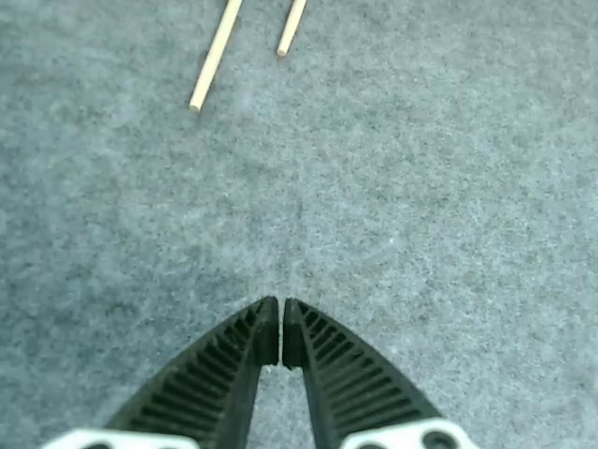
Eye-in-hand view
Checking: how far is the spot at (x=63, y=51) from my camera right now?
about 7.9 in
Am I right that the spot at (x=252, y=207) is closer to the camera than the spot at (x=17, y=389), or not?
no
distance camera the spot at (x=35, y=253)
about 6.4 in
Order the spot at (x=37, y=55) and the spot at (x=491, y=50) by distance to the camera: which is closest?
the spot at (x=37, y=55)
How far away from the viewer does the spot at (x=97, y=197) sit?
about 7.0 in
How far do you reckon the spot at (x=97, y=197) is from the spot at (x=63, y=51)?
about 3.2 in
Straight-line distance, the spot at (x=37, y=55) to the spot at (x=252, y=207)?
about 5.0 in
